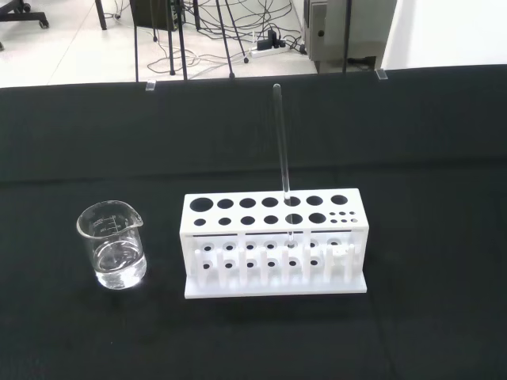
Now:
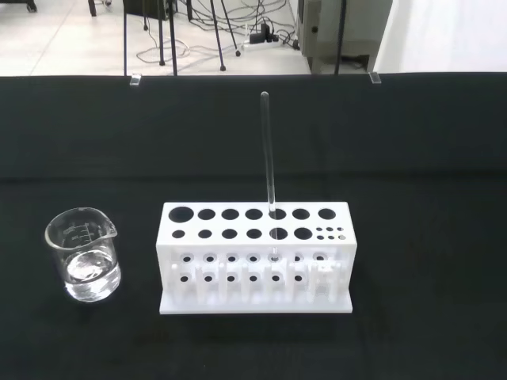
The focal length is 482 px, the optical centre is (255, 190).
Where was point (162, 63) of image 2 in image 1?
[173, 73]
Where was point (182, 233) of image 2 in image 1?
[203, 221]
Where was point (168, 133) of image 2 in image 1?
[184, 133]
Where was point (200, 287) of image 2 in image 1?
[222, 273]
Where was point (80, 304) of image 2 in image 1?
[110, 292]
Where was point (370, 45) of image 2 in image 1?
[376, 46]
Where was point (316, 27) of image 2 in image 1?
[322, 31]
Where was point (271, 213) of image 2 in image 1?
[286, 200]
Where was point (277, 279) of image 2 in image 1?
[294, 263]
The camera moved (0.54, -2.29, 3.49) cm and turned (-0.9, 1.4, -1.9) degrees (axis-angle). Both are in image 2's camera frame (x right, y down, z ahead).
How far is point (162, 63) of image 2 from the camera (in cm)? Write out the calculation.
Same point in image 1: (173, 73)
Lens distortion: small
With the camera's turn undone = (173, 73) rotated by (0.9, -1.4, 1.9) degrees = (165, 62)
Shift in x = 165 - 162 = 3 px, too small to triangulate
Estimated depth ~ 260.7 cm
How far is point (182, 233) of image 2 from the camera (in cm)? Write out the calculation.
Same point in image 1: (203, 221)
Lens distortion: small
With the camera's turn undone = (203, 221) rotated by (0.9, -1.4, 1.9) degrees = (190, 212)
Shift in y = 212 - 233 = -21 px
Pixels from centre = 212 - 190 = 22 px
Depth = (focal length * move down - pixels from centre * move ahead) / shift = (482 * (-2.29) - 22 * 3.49) / (-21) = (-1103.78 - 76.78) / (-21) = -1180.56 / (-21) = 56.2 cm
